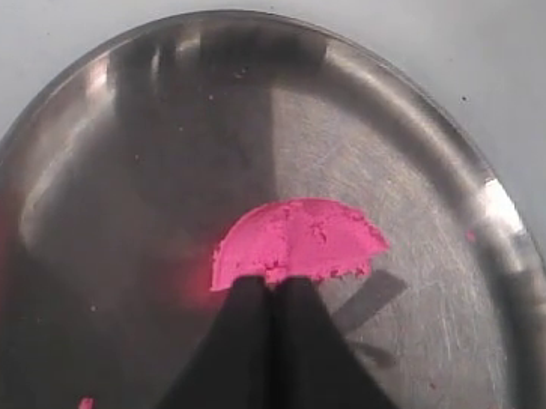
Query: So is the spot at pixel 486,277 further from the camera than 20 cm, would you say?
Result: yep
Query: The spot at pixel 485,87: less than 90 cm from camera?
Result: yep
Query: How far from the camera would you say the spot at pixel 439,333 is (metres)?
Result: 0.316
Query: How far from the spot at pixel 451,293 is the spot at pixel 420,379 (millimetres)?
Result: 44
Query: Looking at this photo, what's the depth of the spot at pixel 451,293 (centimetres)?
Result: 32.7
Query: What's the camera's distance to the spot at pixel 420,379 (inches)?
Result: 11.9
